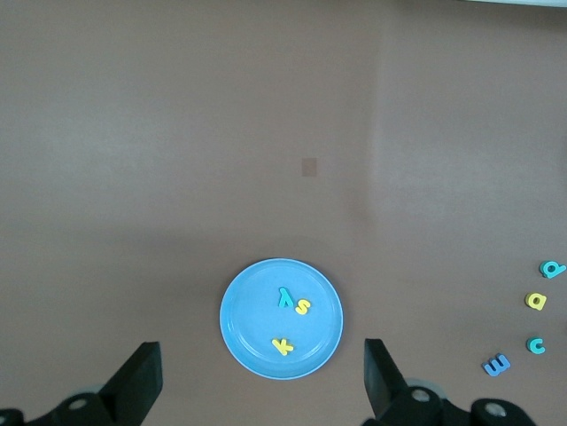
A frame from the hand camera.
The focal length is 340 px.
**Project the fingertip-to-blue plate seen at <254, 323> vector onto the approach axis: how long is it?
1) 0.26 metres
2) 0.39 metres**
2) 0.39 metres

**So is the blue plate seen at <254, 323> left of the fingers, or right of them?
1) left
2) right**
1) left

